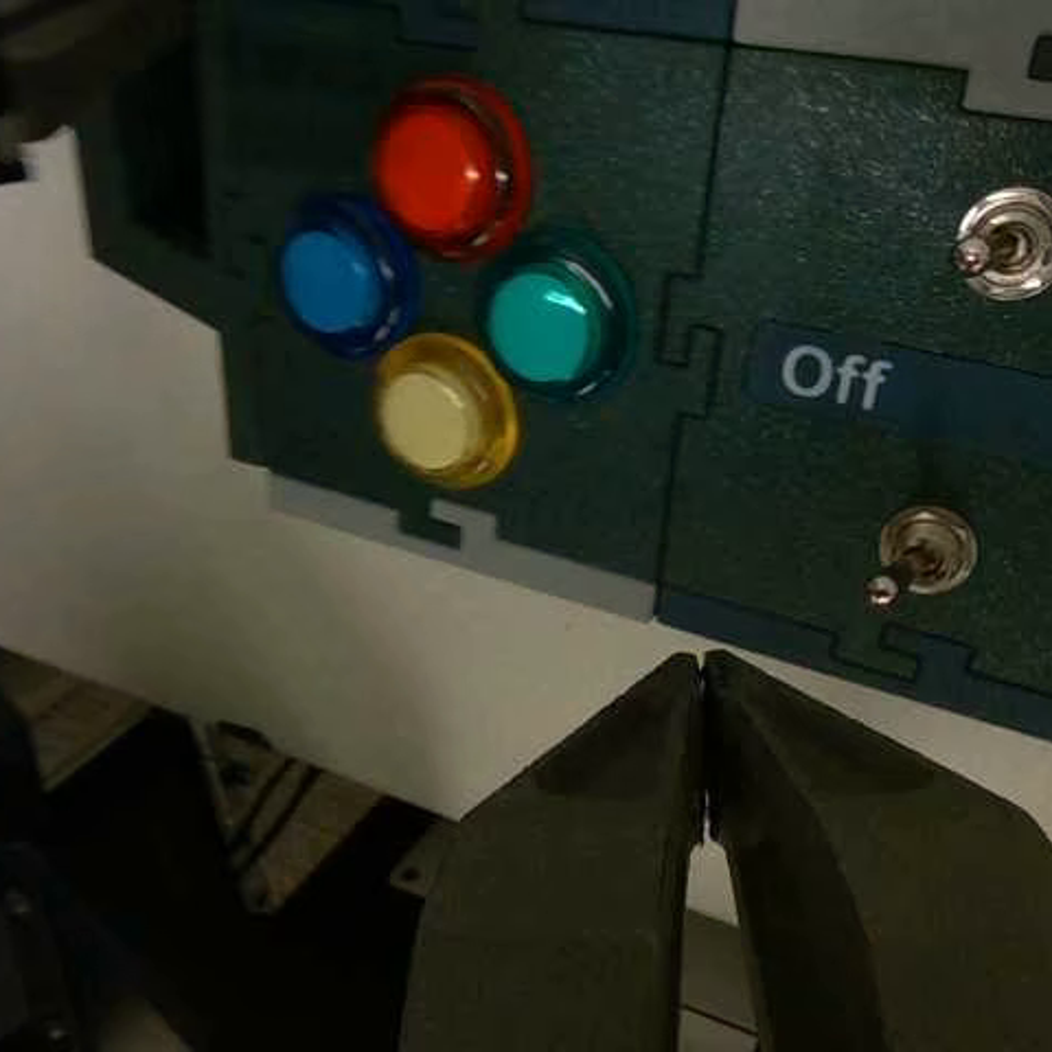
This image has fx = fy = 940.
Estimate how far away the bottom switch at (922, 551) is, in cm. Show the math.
Actual span ≈ 1.8 cm
Edge pixels: (878, 563), (976, 537)
Apparent span = sqrt((976 - 878)^2 + (563 - 537)^2) = 101 px
Distance from the camera = focal length * actual span / apparent span = 940 * 1.8 / 101 = 16.8 cm
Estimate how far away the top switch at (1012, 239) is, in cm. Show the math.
Actual span ≈ 1.7 cm
Edge pixels: (1012, 187), (1012, 301)
Apparent span = 301 - 187 = 114 px
Distance from the camera = focal length * actual span / apparent span = 940 * 1.7 / 114 = 14.0 cm
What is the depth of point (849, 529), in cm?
17.3
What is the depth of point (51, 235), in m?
0.336
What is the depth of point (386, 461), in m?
0.207
